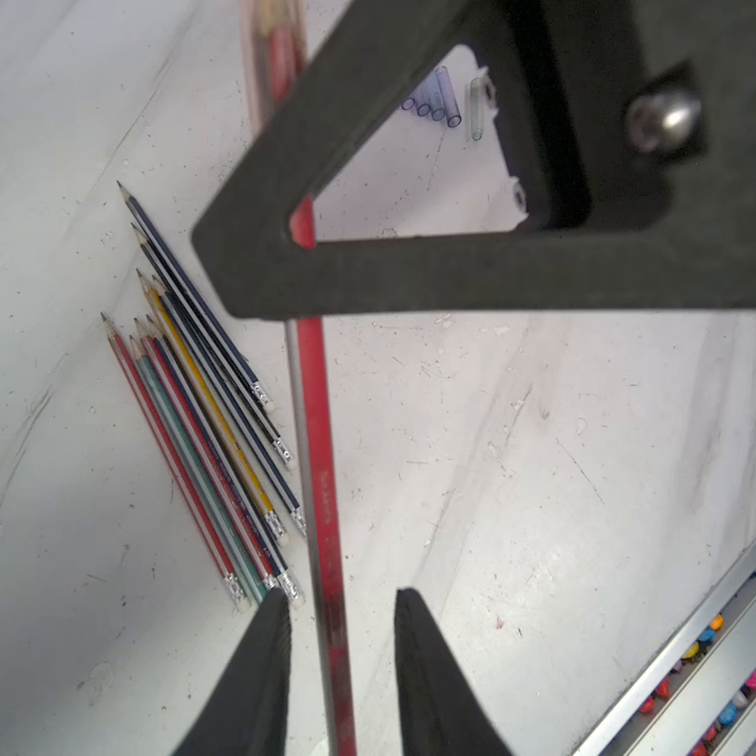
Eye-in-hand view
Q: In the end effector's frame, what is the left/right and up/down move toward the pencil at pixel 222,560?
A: Move 6.9 cm left and 10.4 cm down.
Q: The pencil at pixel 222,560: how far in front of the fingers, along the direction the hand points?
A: That'd be 10.3 cm.
